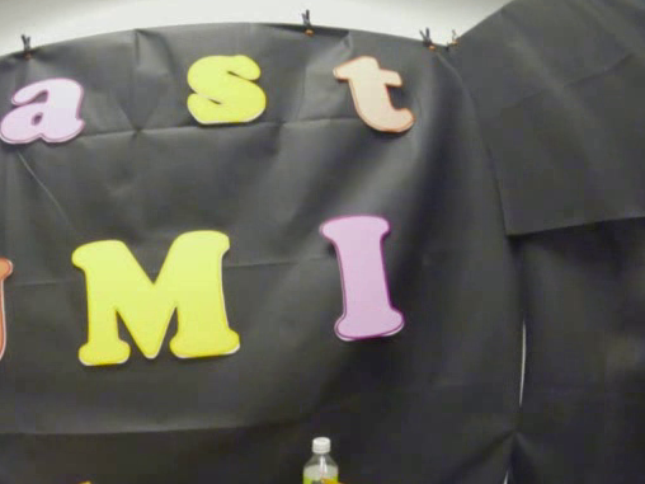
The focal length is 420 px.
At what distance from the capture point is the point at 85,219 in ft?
2.667

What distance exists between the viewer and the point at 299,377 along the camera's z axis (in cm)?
84.6

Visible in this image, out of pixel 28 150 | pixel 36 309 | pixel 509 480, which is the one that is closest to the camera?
pixel 36 309

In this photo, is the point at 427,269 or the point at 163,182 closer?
the point at 163,182

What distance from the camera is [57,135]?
2.742 feet

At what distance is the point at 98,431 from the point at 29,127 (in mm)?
881

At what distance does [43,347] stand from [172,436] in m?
0.369

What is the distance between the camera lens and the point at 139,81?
3.097ft

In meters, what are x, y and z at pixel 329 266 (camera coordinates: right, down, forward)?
(0.016, 0.062, 0.938)

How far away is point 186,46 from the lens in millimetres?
1023

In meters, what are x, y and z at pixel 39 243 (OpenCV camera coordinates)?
(-0.624, -0.026, 0.761)

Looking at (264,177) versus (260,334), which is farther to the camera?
(264,177)

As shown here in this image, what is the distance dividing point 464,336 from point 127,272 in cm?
83.2

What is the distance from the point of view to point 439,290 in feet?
3.287

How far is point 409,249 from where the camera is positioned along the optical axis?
996 millimetres

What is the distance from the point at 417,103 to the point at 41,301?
47.00 inches

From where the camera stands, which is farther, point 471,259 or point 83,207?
point 471,259

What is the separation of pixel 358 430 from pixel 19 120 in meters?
1.232

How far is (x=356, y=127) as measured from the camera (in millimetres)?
1082

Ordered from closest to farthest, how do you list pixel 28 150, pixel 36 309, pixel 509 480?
1. pixel 36 309
2. pixel 28 150
3. pixel 509 480

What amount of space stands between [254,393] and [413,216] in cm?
61.6

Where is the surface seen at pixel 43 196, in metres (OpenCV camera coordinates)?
(-0.627, -0.156, 0.789)

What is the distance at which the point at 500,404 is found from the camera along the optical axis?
3.105ft
